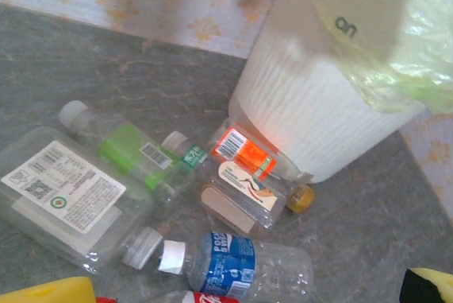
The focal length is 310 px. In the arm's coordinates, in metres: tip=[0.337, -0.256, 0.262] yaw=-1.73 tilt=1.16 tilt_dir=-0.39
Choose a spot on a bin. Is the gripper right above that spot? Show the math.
Bin: at (310, 98)
Going straight down, the gripper lands: below the picture
Offset right in the picture ≈ 0.130 m
Offset up in the picture ≈ 0.253 m
Picture right, in the arm's axes = (cos(yaw), sin(yaw)) = (cos(-1.73), sin(-1.73)) = (-0.159, -0.987)
Picture up, in the arm's axes = (-sin(yaw), cos(yaw)) = (0.987, -0.159)
Move = offset right × picture right + offset up × picture up = 0.130 × (-0.159, -0.987) + 0.253 × (0.987, -0.159) = (0.229, -0.169) m
Target = tip + move = (0.337, -0.256) + (0.229, -0.169) = (0.566, -0.425) m
Length of the move = √(0.229² + (-0.169)²) = 0.285 m
Lined up (within 0.02 m)? 0.285 ≥ 0.02, so no
